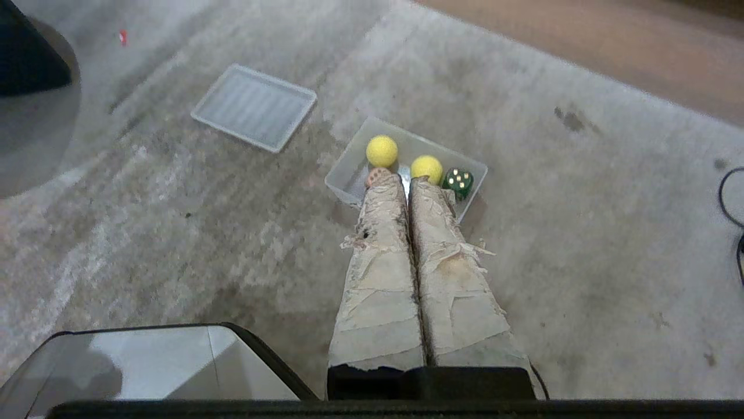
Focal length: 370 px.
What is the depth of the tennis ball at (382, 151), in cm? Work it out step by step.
Actual size ~ 6.5 cm
Edges: (366, 151), (397, 151)
Apparent size = 397 - 366 = 31 px
Distance from the camera = focal length * actual size / apparent size = 370 * 6.5 / 31 = 77.6 cm
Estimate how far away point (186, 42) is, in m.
1.056
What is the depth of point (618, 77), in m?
0.862
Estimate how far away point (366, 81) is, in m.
0.923
